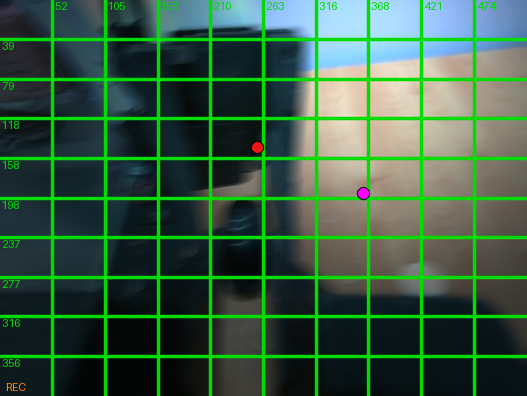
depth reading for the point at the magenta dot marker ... 491mm.
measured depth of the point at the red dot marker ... 214mm.
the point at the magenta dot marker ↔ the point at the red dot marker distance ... 321mm.
